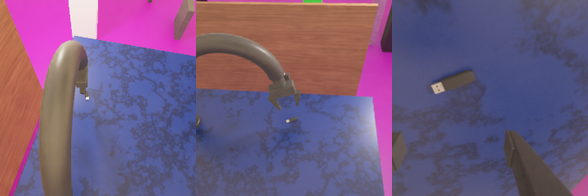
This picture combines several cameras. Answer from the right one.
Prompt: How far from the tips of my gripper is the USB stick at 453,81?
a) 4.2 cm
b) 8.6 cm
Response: b

